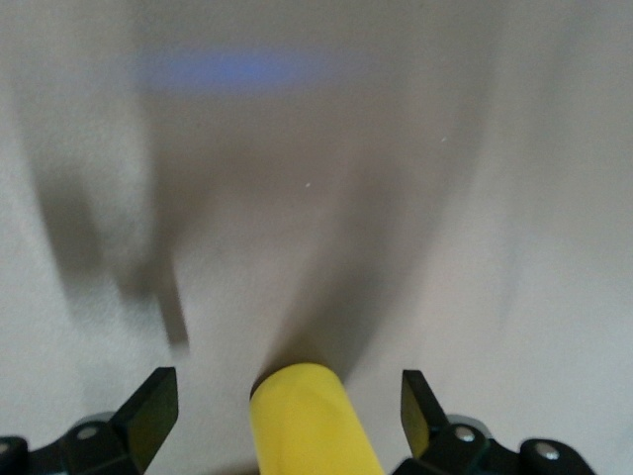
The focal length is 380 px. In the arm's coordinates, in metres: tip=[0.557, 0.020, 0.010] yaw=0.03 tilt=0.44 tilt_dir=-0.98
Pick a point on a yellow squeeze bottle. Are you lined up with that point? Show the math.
Yellow squeeze bottle: pixel (312, 421)
Spot straight below the gripper: (286, 350)
Offset right in the image ≈ 0.004 m
Offset up in the image ≈ -0.009 m
Image right, in the arm's axes = (cos(yaw), sin(yaw)) = (cos(0.03), sin(0.03)) = (1.000, 0.030)
Image up, in the arm's axes = (-sin(yaw), cos(yaw)) = (-0.030, 1.000)
Move = offset right × image right + offset up × image up = 0.004 × (1.000, 0.030) + (-0.009) × (-0.030, 1.000) = (0.004, -0.009) m
Goal = tip + move = (0.557, 0.020) + (0.004, -0.009) = (0.561, 0.011) m
Distance to move = √(0.004² + (-0.009)²) = 0.010 m
Lined up (within 0.02 m)? 0.010 < 0.02, so yes
